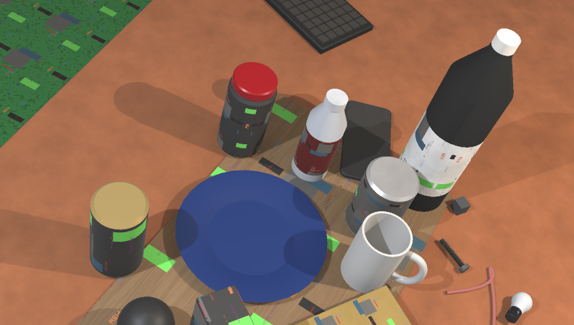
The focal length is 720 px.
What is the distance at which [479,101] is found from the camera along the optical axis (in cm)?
88.8

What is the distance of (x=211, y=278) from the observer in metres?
0.914

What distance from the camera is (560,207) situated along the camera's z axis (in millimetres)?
1141

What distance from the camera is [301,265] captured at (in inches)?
37.66

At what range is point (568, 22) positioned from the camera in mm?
1454

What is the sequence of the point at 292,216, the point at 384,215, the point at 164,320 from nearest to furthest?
the point at 164,320, the point at 384,215, the point at 292,216

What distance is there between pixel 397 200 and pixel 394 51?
1.404ft

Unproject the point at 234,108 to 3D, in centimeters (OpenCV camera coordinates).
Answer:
(-7.1, -7.3, 97.8)

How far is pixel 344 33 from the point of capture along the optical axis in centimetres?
126.0

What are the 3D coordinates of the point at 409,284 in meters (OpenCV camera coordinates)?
(0.161, 0.160, 0.953)

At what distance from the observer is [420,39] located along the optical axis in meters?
1.318

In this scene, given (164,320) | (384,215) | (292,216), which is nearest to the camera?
(164,320)

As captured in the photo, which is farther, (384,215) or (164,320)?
(384,215)

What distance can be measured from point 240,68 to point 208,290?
0.297 meters

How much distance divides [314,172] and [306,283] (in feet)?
0.581

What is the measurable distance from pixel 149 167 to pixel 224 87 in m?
0.199

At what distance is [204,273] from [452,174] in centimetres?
36.6

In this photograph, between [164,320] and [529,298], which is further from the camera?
[529,298]

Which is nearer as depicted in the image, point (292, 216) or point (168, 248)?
point (168, 248)

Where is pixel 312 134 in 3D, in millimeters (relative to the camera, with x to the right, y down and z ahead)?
(35, -38, 987)

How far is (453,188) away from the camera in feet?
3.662

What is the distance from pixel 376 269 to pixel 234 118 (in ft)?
0.917

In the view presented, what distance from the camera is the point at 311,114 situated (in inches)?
38.78
